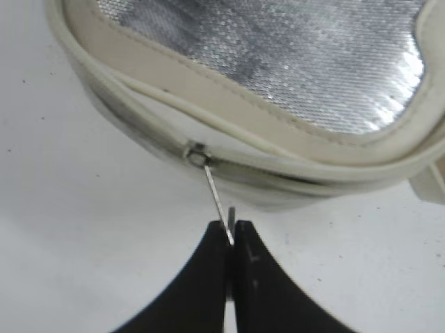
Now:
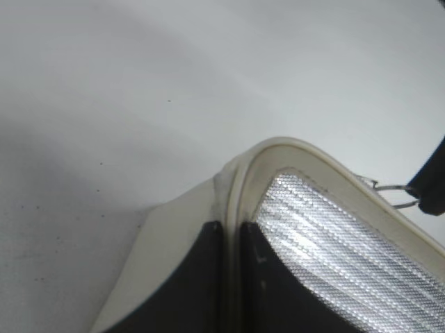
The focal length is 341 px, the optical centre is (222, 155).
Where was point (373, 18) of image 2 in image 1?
out of view
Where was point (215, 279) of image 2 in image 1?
on the gripper
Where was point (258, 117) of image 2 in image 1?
out of view
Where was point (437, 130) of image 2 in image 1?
out of view
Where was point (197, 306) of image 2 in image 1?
on the gripper
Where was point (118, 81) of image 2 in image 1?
out of view
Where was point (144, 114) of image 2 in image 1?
out of view
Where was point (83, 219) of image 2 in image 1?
out of view
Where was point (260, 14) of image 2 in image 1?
out of view
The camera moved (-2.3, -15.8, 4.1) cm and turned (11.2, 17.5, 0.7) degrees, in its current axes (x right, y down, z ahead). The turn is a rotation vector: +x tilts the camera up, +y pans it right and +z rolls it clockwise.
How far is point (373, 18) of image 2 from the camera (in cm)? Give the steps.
In image 1: out of view, so can't triangulate
Depth: about 44.8 cm
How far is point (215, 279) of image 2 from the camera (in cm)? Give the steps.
In image 1: it moves with the camera, so can't triangulate
Depth: about 8.4 cm
